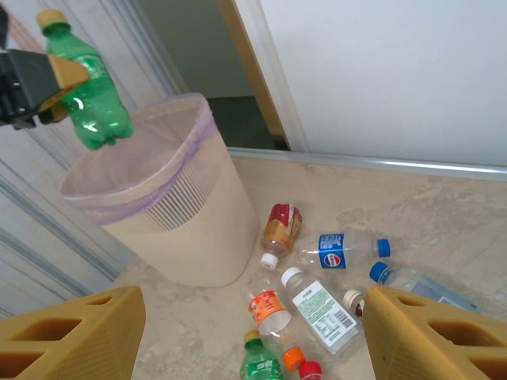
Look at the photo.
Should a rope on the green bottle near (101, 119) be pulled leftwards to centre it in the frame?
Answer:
No
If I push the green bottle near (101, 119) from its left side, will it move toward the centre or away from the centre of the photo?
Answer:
Toward the centre
